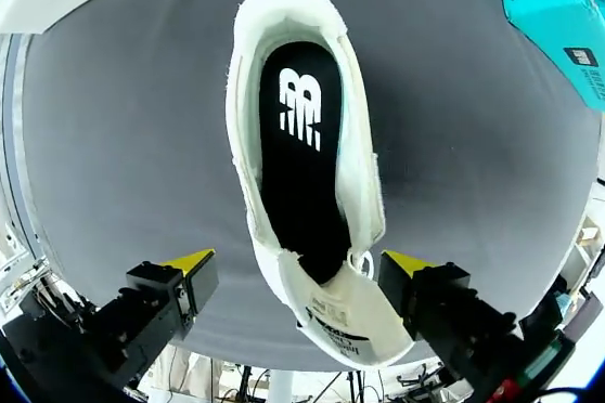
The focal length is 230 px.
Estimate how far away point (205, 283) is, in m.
0.09
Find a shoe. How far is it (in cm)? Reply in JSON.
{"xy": [296, 104], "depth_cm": 15.4}
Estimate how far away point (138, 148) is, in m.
0.21
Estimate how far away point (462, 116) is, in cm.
18.9
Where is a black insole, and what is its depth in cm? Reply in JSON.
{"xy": [300, 77], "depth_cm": 14.6}
